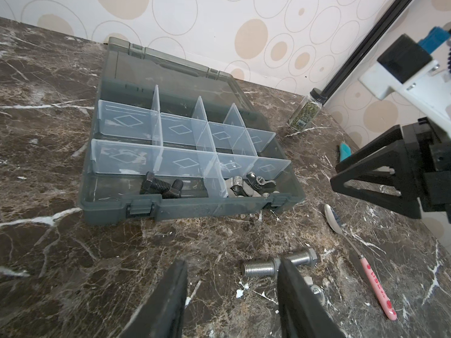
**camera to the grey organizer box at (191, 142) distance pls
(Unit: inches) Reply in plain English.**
Its depth is about 13.7 in.

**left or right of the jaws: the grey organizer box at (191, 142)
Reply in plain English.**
That's left.

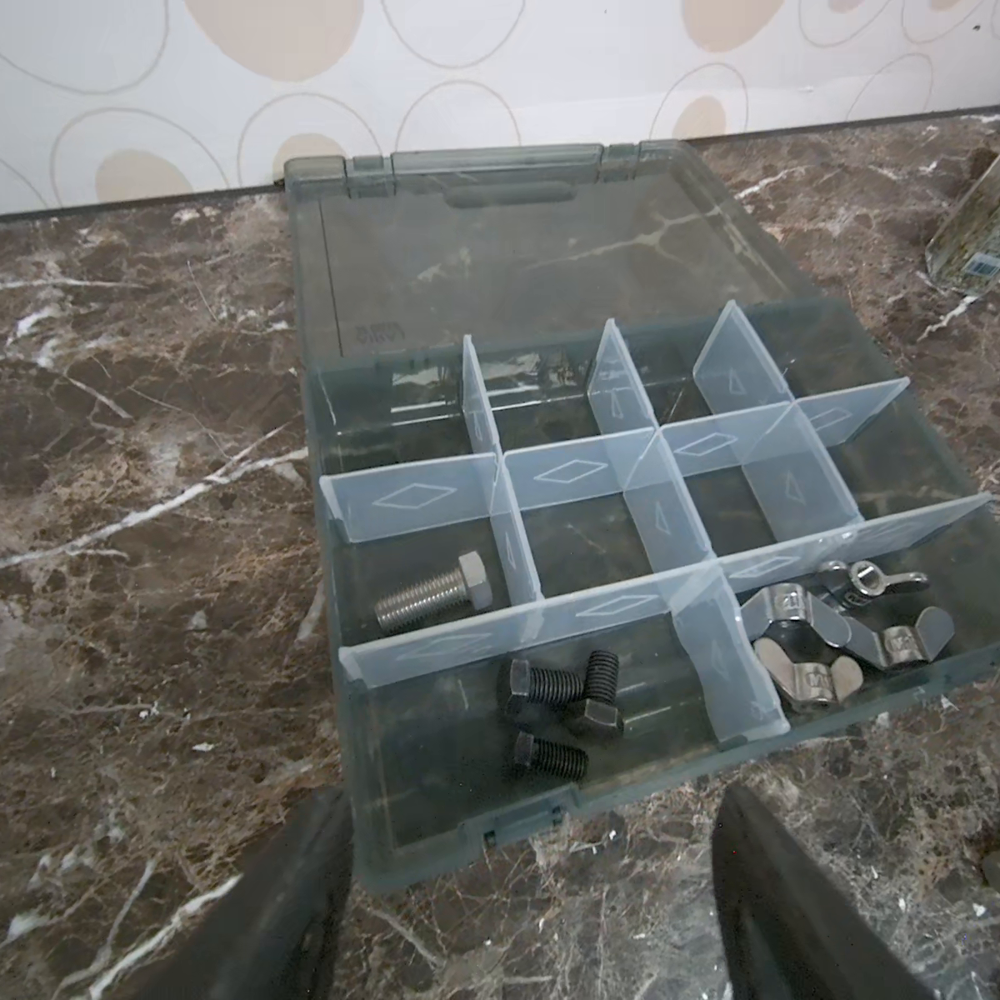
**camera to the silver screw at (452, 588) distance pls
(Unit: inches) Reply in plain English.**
Its depth is about 9.7 in.

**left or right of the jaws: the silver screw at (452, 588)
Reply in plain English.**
That's left.

